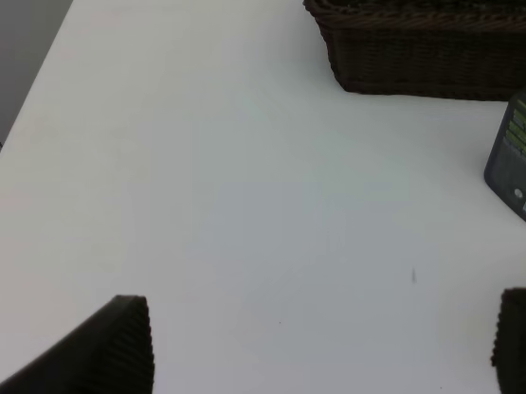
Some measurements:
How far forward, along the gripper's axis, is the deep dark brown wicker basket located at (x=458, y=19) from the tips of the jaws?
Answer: I'd say 0.373 m.
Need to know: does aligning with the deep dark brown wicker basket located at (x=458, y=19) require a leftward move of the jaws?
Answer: No.
